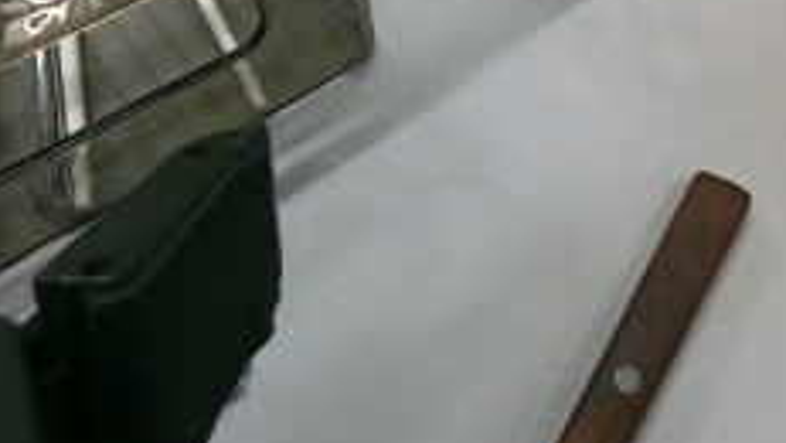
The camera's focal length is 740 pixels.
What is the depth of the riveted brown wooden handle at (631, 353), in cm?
17.0
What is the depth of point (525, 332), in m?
0.178
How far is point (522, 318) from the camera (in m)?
0.180
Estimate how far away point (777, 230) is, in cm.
19.6
